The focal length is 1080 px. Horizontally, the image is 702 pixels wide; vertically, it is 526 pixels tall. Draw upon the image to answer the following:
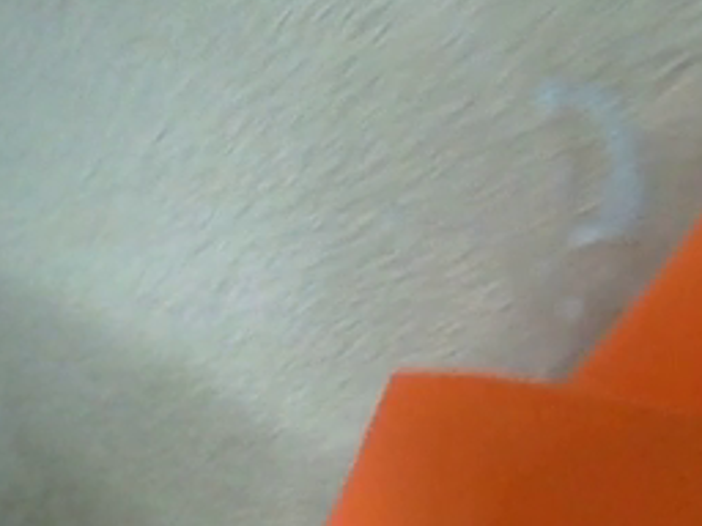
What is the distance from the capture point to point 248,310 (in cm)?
12.2

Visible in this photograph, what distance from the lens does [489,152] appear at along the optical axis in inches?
3.82

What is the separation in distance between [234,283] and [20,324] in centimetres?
4.5

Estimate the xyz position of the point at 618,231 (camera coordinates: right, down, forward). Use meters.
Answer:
(0.023, -0.003, 0.090)

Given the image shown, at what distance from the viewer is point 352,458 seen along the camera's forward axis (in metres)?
0.117

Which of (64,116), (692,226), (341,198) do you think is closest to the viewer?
(692,226)

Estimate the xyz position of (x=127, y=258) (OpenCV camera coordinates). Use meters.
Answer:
(-0.027, 0.000, 0.134)

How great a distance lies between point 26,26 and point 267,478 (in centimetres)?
6.1

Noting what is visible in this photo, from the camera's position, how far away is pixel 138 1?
121 millimetres

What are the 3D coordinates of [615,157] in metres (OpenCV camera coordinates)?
(0.022, -0.009, 0.089)

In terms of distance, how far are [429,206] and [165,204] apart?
0.122ft

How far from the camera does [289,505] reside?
0.414 feet

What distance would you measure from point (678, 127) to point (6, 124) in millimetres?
90

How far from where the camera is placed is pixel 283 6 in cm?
10.8

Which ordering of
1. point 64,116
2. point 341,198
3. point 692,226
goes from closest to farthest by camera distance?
point 692,226, point 341,198, point 64,116

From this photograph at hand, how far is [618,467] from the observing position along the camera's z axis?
0.070 meters

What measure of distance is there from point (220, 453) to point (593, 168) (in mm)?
63

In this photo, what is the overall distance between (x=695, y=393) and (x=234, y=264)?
0.193ft

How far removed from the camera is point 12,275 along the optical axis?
5.91 inches

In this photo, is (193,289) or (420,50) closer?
(420,50)

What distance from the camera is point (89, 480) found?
15.2cm

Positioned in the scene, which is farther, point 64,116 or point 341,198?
point 64,116

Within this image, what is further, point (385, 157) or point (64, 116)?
point (64, 116)
